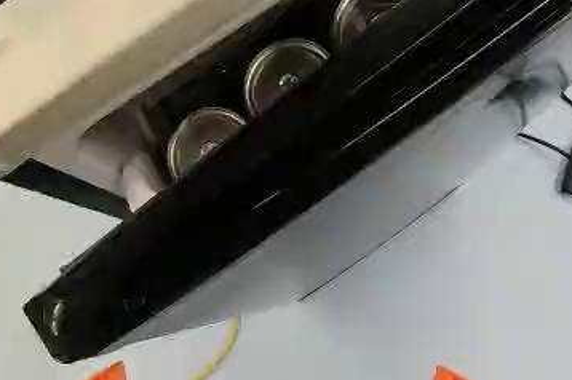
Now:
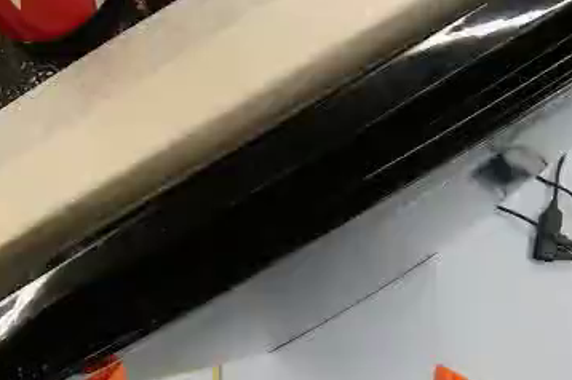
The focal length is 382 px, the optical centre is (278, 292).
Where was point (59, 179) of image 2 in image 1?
[101, 32]
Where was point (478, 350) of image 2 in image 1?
[495, 284]
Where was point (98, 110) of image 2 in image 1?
out of view
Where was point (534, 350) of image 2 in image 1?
[552, 285]
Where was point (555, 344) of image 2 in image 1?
out of view
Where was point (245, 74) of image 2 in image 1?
out of view
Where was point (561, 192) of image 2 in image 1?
out of view
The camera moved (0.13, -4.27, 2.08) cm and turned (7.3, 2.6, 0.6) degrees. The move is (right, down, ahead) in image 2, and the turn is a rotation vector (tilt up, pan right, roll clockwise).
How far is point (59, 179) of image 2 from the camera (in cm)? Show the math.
In image 1: (101, 32)
Lens distortion: small
Without the rotation = (101, 32) rotated by (-7.3, -2.6, -0.6) degrees = (91, 95)
Shift in y = 95 − 179 = -84 px
Pixels from centre = 95 − 292 = -197 px
Depth = (focal length × move down − pixels from centre × move ahead) ÷ shift = (382 × (-4.27) − (-197) × 2.08) ÷ (-84) = (-1631.14 − (-409.76)) ÷ (-84) = -1221.38 ÷ (-84) = 14.5 cm
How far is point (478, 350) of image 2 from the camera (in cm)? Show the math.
In image 1: (495, 284)
Lens distortion: small
Without the rotation = (495, 284) rotated by (-7.3, -2.6, -0.6) degrees = (474, 330)
Shift in y = 330 − 350 = -20 px
Pixels from centre = 330 − 292 = 38 px
Depth = (focal length × move down − pixels from centre × move ahead) ÷ shift = (382 × (-4.27) − 38 × 2.08) ÷ (-20) = (-1631.14 − 79.04) ÷ (-20) = -1710.18 ÷ (-20) = 85.5 cm
